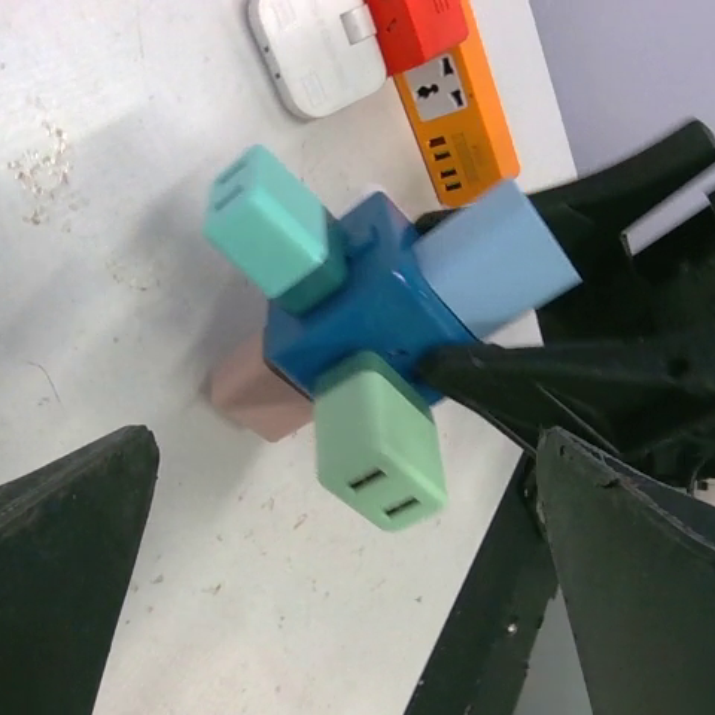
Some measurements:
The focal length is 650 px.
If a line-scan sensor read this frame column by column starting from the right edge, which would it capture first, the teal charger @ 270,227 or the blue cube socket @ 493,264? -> The blue cube socket
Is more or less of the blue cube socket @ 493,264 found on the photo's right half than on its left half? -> More
